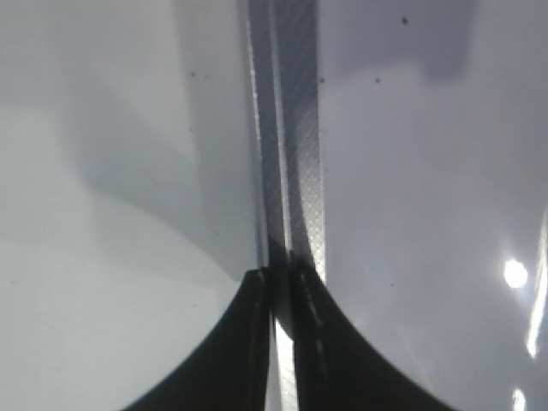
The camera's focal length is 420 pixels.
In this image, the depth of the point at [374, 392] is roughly 0.07 meters.
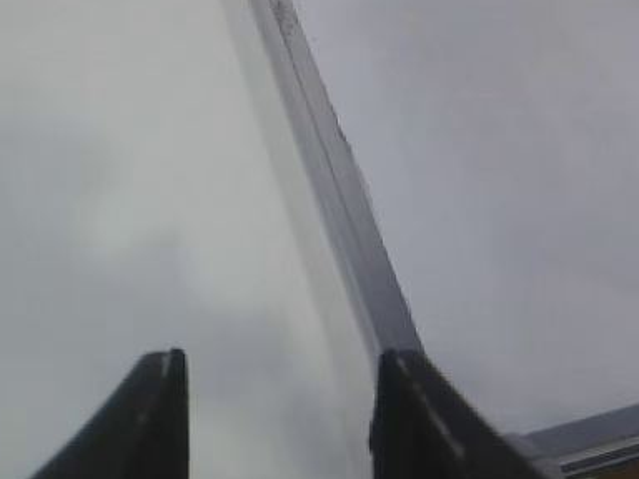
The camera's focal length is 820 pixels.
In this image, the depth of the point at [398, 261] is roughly 0.37 meters.
